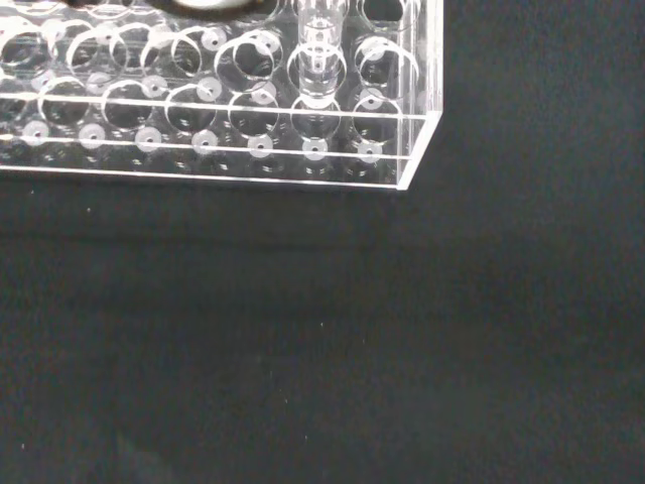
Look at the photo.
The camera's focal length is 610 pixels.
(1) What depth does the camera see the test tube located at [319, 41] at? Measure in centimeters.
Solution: Around 22.4 centimeters.
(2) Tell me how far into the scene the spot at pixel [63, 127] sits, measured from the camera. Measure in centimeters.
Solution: Roughly 26.4 centimeters from the viewpoint.
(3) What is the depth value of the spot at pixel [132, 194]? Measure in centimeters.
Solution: The camera is 26.6 centimeters from the spot at pixel [132, 194].
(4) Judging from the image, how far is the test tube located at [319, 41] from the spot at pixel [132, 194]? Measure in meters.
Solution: ~0.105 meters
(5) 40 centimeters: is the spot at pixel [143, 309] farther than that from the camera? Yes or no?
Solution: no
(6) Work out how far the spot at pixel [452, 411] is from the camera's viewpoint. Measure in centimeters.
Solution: Approximately 24.9 centimeters.
